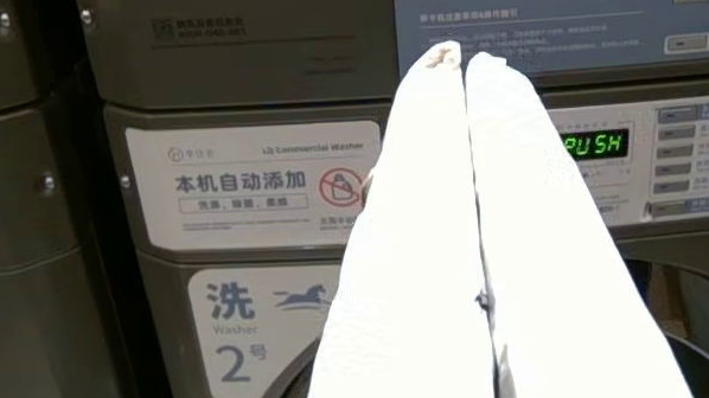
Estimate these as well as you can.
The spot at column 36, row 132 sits sixty-one centimetres from the camera.
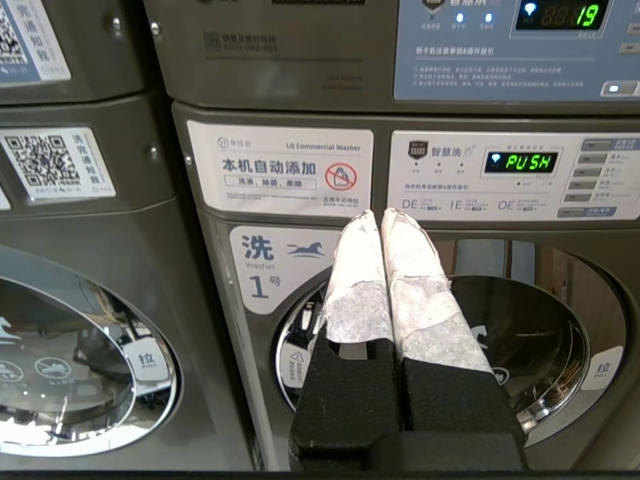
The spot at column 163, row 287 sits sixty-one centimetres from the camera.
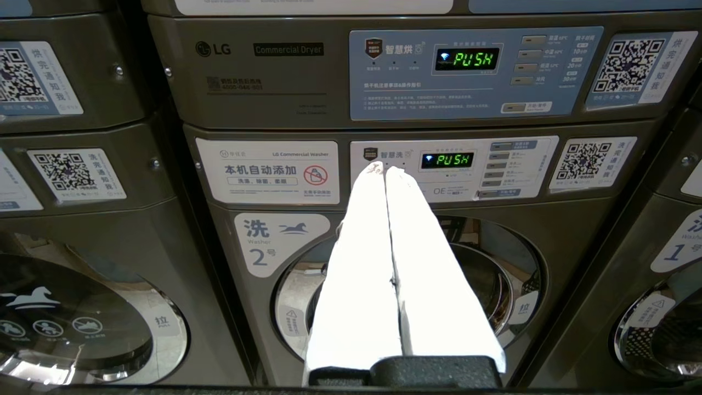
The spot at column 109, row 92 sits forty-four centimetres from the camera.
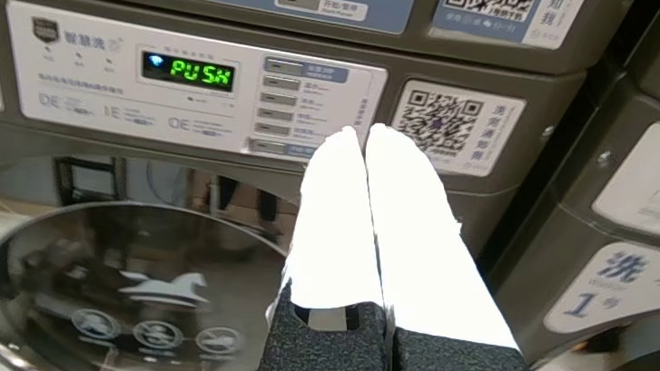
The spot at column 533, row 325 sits sixty-six centimetres from the camera.
